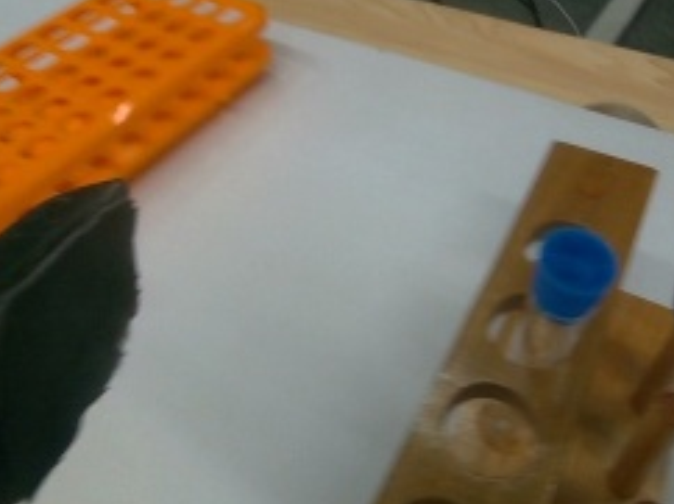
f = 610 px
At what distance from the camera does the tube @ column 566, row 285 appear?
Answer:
About 12.5 cm.
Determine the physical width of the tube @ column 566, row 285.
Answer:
About 1.3 cm.
